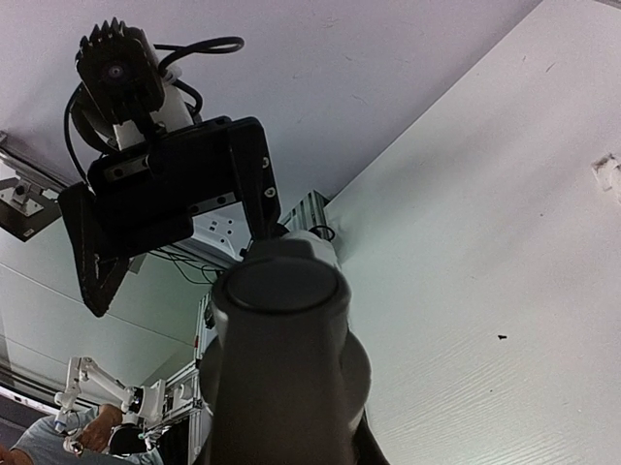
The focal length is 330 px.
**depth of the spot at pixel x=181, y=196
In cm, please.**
20.5 cm

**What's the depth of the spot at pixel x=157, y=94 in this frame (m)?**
0.152 m

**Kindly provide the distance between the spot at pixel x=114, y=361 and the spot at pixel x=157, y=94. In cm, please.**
243.6 cm

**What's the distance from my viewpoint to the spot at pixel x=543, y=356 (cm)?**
26.6 cm

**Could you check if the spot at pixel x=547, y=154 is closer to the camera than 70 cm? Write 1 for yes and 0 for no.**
1

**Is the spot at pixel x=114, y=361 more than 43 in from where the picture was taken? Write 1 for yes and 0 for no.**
1

